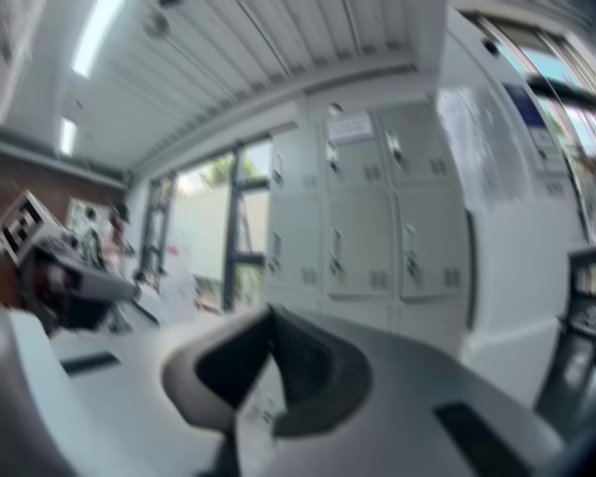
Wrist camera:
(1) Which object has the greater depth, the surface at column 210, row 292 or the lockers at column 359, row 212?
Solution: the surface at column 210, row 292
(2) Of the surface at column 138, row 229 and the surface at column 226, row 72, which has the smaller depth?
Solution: the surface at column 226, row 72
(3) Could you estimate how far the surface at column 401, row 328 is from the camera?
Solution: around 63cm
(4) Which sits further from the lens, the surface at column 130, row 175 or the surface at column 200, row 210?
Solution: the surface at column 130, row 175
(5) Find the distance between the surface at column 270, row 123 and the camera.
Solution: around 169cm
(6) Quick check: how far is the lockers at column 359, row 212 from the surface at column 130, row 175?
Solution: around 457cm
